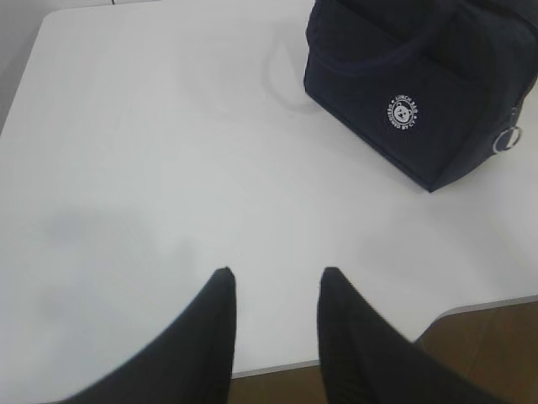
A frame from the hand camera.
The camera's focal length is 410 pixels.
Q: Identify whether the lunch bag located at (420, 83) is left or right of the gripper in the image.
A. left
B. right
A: B
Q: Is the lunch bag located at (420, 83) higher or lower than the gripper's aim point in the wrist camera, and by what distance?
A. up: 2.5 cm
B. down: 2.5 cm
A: A
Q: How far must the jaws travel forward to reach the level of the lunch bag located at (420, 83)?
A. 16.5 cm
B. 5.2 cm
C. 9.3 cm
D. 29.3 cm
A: D
